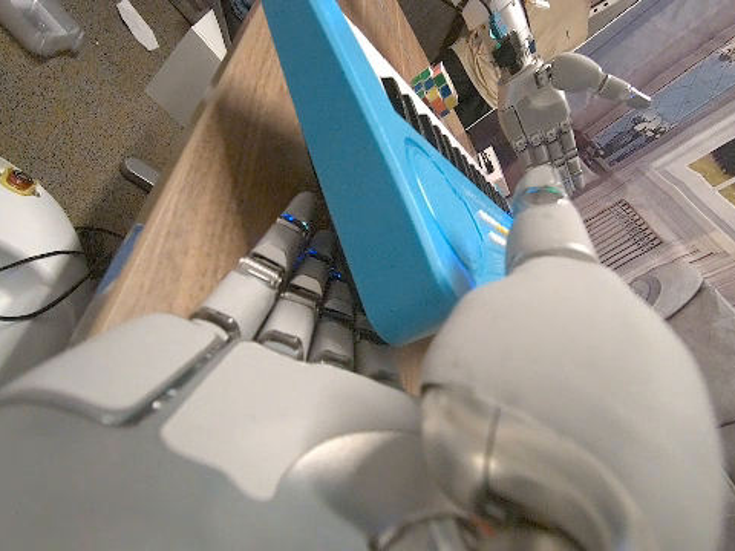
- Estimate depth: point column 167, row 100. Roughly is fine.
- 1.11 m
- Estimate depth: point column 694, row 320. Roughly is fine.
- 0.56 m
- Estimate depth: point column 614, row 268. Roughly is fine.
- 0.68 m
